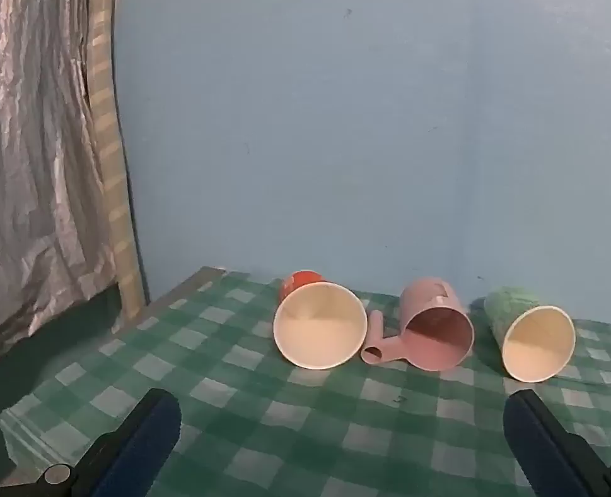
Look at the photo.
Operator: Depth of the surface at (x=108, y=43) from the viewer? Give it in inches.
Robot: Around 19.5 in.
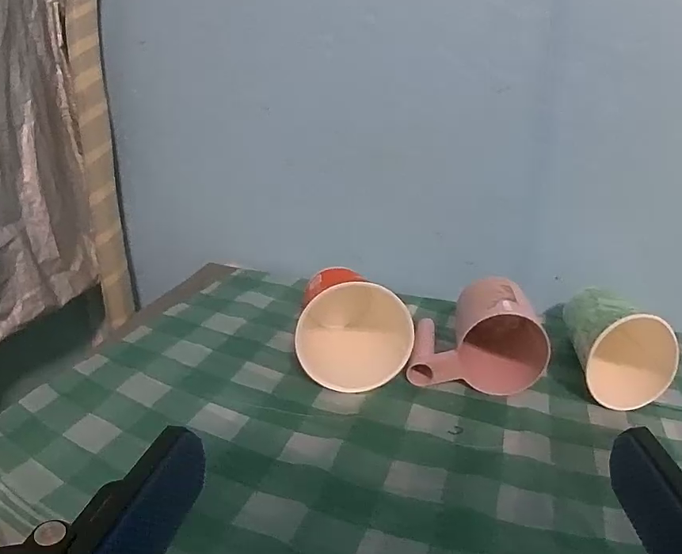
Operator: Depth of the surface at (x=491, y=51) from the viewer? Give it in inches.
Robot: Around 17.2 in.
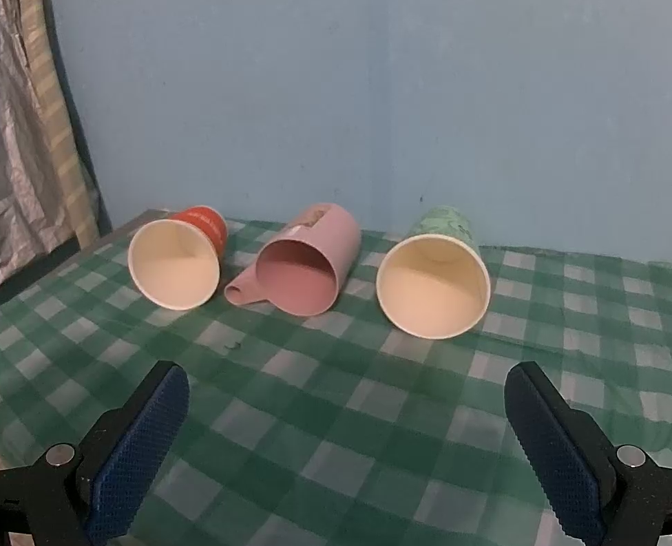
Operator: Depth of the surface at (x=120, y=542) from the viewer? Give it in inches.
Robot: Around 7.1 in.
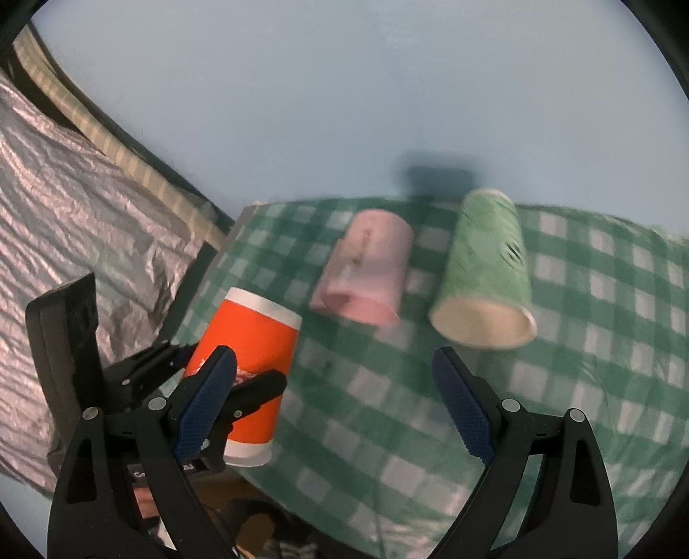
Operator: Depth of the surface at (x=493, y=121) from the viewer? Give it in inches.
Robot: Around 7.2 in.
